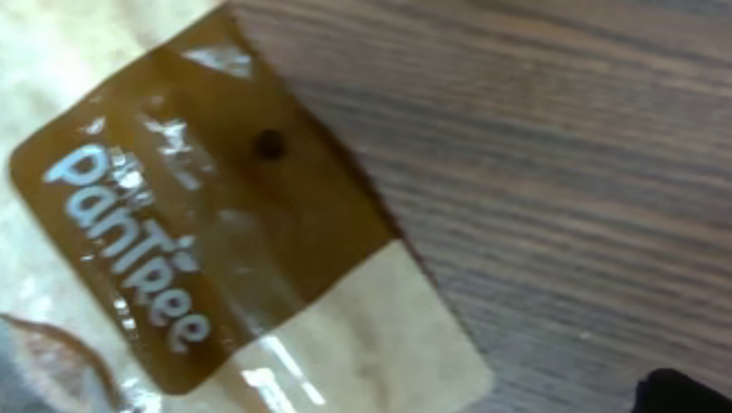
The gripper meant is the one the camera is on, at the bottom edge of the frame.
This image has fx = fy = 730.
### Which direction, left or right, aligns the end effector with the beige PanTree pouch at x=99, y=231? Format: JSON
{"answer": "left"}

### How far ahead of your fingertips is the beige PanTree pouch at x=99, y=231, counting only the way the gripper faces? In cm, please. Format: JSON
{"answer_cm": 8.0}

